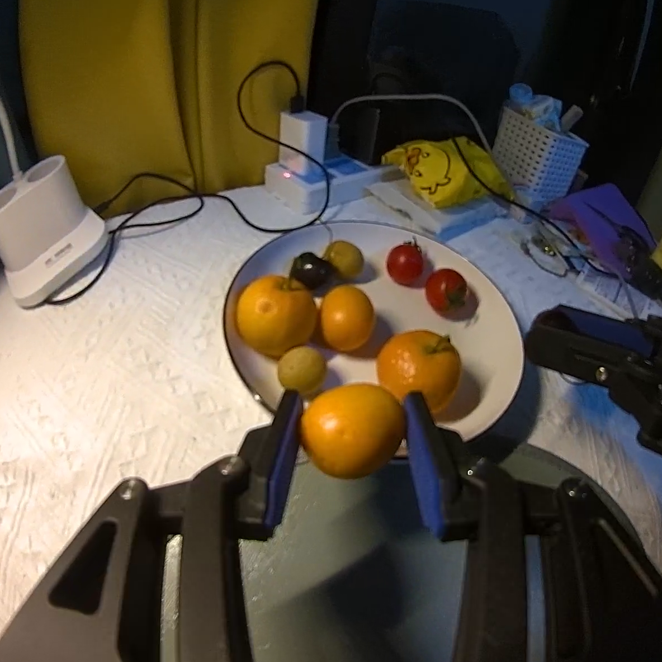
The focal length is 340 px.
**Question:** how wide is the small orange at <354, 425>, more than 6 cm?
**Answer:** no

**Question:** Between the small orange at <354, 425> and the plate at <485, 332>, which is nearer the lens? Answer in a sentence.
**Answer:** Between the plate at <485, 332> and the small orange at <354, 425>, the one more in the foreground is the small orange.

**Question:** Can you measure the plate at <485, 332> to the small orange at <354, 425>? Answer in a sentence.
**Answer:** The distance separating the plate at <485, 332> and the small orange at <354, 425> is roughly 0.148 m.

